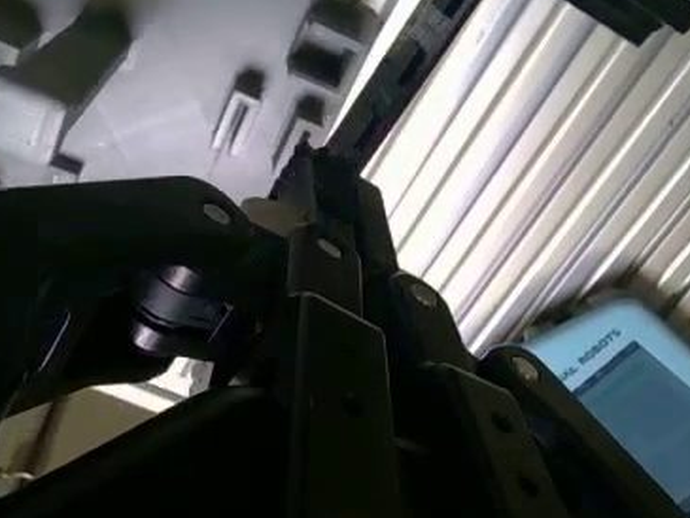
1. How far is the spot at pixel [420, 284] from where the picture was taken? Round it.
13 centimetres
2. Which one's further back, the spot at pixel [163, 394] or the spot at pixel [241, 309]?
the spot at pixel [163, 394]
3. Could you figure out which of the spot at pixel [101, 210] and the spot at pixel [605, 380] is farther away?
the spot at pixel [605, 380]
